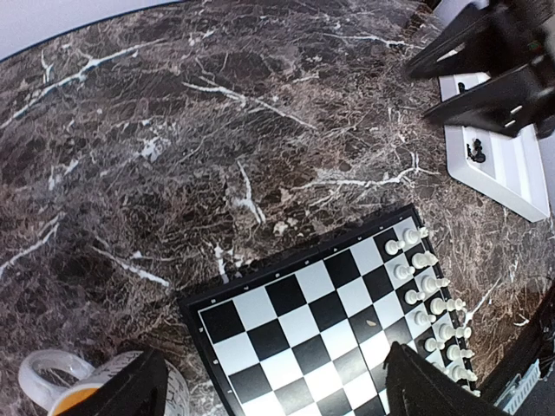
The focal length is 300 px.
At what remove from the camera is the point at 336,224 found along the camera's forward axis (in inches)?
12.50

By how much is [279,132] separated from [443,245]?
10.12 inches

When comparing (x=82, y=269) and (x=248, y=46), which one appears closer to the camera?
(x=82, y=269)

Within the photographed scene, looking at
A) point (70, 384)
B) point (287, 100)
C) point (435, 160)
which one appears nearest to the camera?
point (70, 384)

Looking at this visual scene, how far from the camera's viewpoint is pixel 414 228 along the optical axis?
12.61 inches

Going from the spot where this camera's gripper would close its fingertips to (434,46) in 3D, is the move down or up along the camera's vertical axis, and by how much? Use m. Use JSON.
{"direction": "up", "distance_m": 0.171}

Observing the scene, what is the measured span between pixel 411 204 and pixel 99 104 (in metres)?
0.389

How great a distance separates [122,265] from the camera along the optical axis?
0.836 feet

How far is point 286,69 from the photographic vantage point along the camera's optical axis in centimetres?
36.5

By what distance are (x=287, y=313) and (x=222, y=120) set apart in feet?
0.705

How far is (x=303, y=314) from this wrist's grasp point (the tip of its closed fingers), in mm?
180

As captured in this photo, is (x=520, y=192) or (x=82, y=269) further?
(x=520, y=192)

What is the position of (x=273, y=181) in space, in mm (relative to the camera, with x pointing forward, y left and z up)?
(314, -4, 29)

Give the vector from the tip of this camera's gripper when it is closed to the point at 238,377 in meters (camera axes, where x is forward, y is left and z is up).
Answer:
(0.142, 0.030, -0.095)

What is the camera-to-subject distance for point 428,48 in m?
0.174

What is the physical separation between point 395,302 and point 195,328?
0.205 m

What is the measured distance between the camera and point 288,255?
0.296 m

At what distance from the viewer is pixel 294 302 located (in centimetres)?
26.6

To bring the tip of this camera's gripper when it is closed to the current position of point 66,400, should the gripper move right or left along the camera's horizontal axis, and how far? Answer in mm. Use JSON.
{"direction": "left", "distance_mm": 119}

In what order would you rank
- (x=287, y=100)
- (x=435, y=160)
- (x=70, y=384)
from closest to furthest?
(x=70, y=384), (x=287, y=100), (x=435, y=160)

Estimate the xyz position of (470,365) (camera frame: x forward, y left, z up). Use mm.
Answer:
(288, -259, -202)

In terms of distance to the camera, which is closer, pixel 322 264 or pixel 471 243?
pixel 322 264

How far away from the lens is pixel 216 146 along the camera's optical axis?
0.311 meters

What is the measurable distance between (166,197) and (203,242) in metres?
0.059

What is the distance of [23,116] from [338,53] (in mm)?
445

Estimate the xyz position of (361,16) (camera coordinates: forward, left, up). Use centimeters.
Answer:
(45.4, -16.8, 35.8)

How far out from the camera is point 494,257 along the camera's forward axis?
1.198ft
